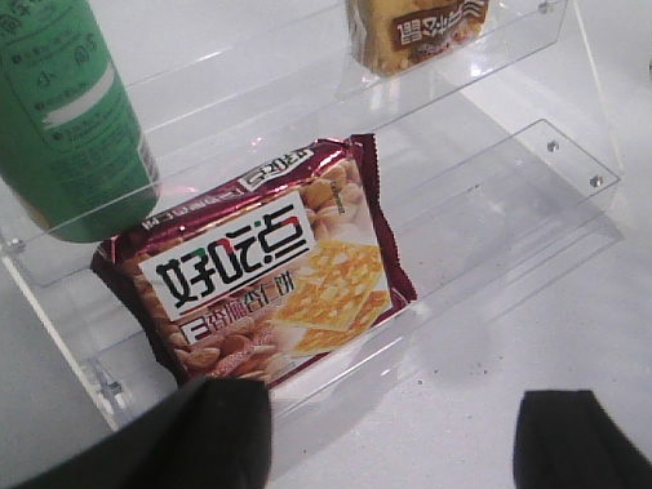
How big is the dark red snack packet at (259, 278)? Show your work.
Actual size: about 13.7 cm
Endpoints: (146, 332), (385, 219)
Apparent size = sqrt((385 - 146)^2 + (332 - 219)^2) = 264 px
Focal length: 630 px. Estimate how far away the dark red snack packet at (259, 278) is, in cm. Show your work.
Depth = focal length * actual size / apparent size = 630 * 13.7 / 264 = 32.7 cm
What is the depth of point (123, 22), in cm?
60.3
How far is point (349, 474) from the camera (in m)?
0.351
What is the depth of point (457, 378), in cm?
38.6
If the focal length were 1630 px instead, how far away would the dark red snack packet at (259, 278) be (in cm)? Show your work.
Depth = focal length * actual size / apparent size = 1630 * 13.7 / 264 = 84.6 cm
